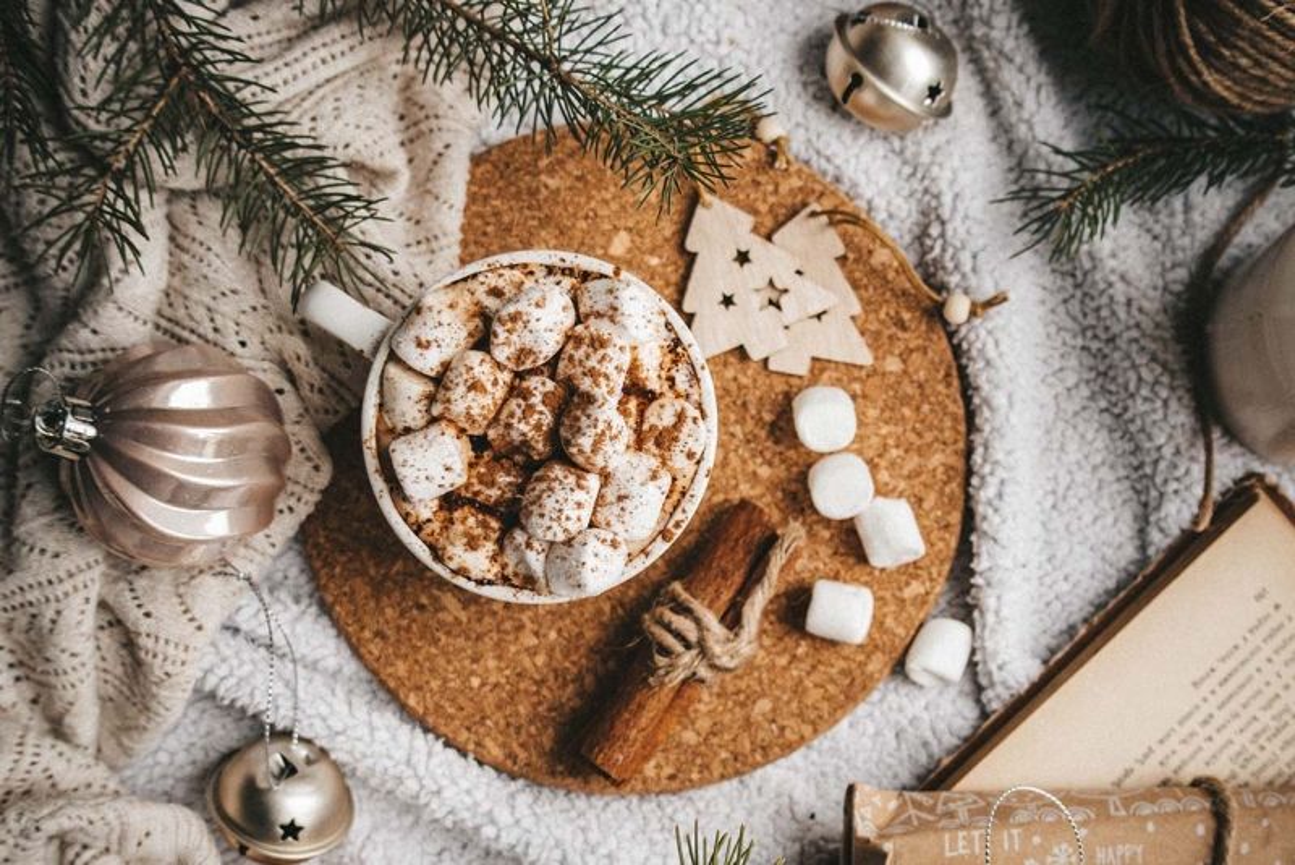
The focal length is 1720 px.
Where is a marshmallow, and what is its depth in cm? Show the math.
Position in the image: (437, 331)
Endpoints: (400, 358), (473, 302)
Apparent size = √((473 − 400)² + (358 − 302)²) = 92 px
Actual size ≈ 2.4 cm
Depth = focal length × actual size / apparent size = 1720 × 2.4 / 92 = 44.9 cm
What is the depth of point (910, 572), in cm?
50.2
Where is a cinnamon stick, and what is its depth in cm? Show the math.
Position in the image: (670, 703)
Endpoints: (606, 771), (758, 506)
Apparent size = √((758 − 606)² + (771 − 506)²) = 305 px
Actual size ≈ 8.6 cm
Depth = focal length × actual size / apparent size = 1720 × 8.6 / 305 = 48.5 cm
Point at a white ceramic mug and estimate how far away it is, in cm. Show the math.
Position in the image: (377, 350)
Endpoints: (300, 311), (704, 493)
Apparent size = √((704 − 300)² + (493 − 311)²) = 443 px
Actual size ≈ 11.5 cm
Depth = focal length × actual size / apparent size = 1720 × 11.5 / 443 = 44.7 cm
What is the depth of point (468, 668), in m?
0.493
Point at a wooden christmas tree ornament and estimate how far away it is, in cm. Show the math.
Position in the image: (837, 316)
Endpoints: (811, 204), (826, 358)
Apparent size = √((826 − 811)² + (358 − 204)²) = 155 px
Actual size ≈ 4.5 cm
Depth = focal length × actual size / apparent size = 1720 × 4.5 / 155 = 49.9 cm
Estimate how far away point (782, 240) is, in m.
0.501
